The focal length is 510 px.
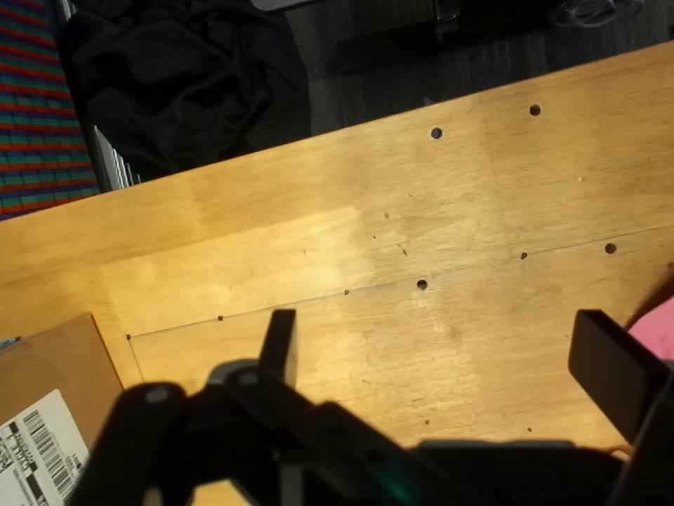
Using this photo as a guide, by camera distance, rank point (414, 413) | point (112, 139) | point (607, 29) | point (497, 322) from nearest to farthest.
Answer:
1. point (497, 322)
2. point (414, 413)
3. point (607, 29)
4. point (112, 139)

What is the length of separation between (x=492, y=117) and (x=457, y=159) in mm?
43

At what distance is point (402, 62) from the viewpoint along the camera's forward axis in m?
1.25

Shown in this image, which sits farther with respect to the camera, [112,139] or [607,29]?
[112,139]

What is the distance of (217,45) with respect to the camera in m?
1.27

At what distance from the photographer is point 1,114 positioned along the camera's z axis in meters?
1.03

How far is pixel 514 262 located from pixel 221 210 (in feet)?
0.88

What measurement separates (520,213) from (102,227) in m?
0.39

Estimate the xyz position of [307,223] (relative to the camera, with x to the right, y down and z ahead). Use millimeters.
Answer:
(-27, -27, 470)

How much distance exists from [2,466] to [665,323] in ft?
1.72

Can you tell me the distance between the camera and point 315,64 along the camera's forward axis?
1.29 meters

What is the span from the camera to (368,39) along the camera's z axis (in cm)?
125.3

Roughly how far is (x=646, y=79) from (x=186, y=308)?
445mm

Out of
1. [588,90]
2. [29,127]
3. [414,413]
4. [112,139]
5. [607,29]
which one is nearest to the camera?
[588,90]

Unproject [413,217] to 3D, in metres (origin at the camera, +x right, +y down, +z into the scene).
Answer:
(0.068, -0.031, 0.453)

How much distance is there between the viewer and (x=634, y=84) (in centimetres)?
40.3

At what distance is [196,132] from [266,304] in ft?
3.15

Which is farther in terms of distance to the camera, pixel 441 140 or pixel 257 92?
pixel 257 92

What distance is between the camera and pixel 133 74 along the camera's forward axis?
50.96 inches

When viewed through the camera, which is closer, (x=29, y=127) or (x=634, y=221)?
(x=634, y=221)

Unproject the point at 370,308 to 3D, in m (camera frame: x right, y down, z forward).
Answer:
(0.031, 0.052, 0.476)

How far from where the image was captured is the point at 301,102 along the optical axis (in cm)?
129.7

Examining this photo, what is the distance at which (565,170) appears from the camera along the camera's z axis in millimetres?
424
